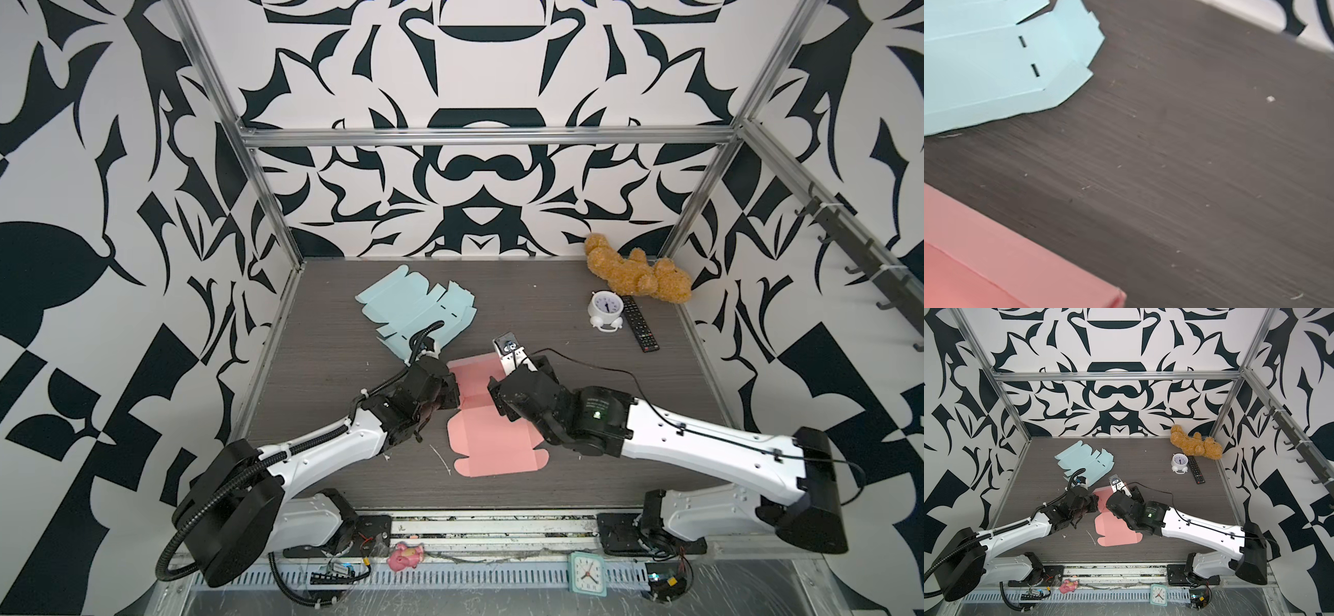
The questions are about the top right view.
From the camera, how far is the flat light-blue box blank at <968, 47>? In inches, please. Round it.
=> 17 inches, roughly.
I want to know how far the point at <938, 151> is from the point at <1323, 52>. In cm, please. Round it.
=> Approximately 48 centimeters.
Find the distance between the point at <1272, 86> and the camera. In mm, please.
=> About 533 millimeters.
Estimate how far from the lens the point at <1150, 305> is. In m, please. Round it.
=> Maybe 0.36 meters.
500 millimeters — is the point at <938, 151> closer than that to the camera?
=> Yep
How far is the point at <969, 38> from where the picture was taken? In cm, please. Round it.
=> It's roughly 44 centimeters from the lens.
